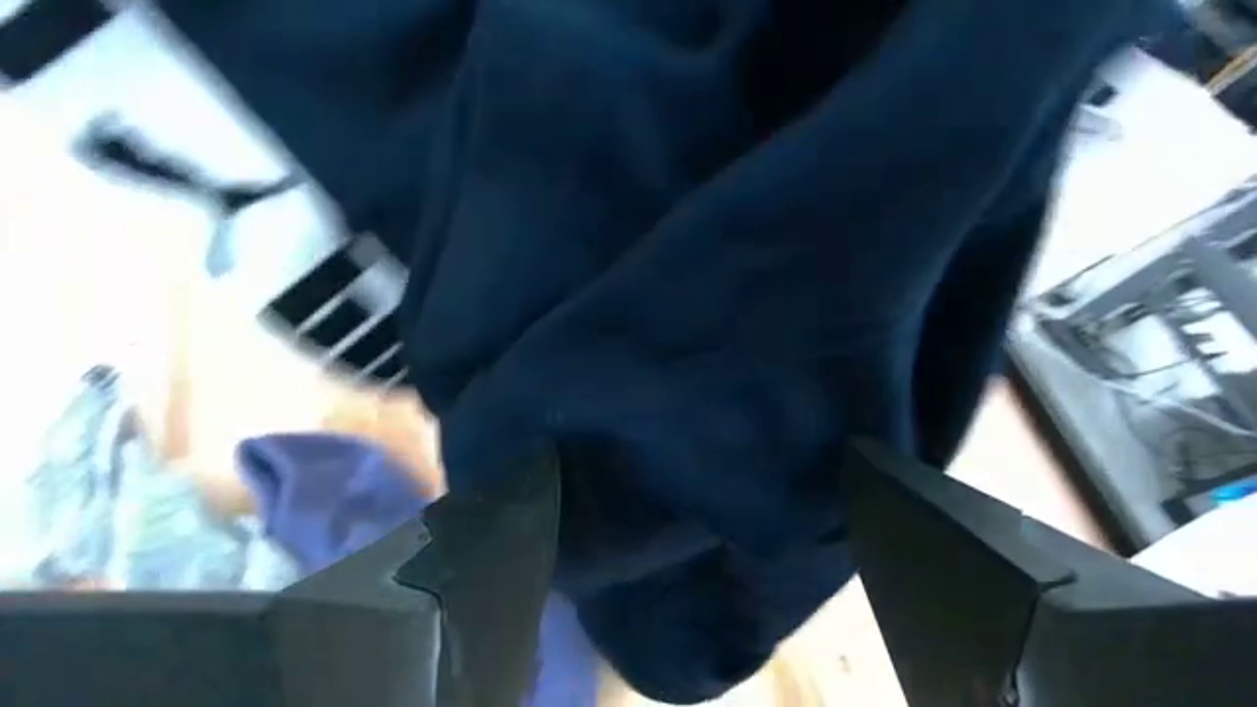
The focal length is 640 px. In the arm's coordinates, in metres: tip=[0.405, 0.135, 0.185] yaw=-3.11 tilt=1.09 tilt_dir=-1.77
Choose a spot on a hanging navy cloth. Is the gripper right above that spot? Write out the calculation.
Hanging navy cloth: at (710, 393)
Where the gripper would land: (700, 464)
Offset right in the picture: about -0.007 m
Offset up in the picture: about 0.002 m
Picture right, in the arm's axes = (cos(yaw), sin(yaw)) = (cos(-3.11), sin(-3.11)) = (-1.000, -0.032)
Picture up, in the arm's axes = (-sin(yaw), cos(yaw)) = (0.032, -1.000)
Move = offset right * picture right + offset up * picture up = -0.007 * (-1.000, -0.032) + 0.002 * (0.032, -1.000) = (0.007, -0.002) m
Goal = tip + move = (0.405, 0.135) + (0.007, -0.002) = (0.412, 0.133) m
Distance to move = sqrt(0.007^2 + (-0.002)^2) = 0.007 m
Lined up (within 0.02 m)? 0.007 < 0.02, so yes
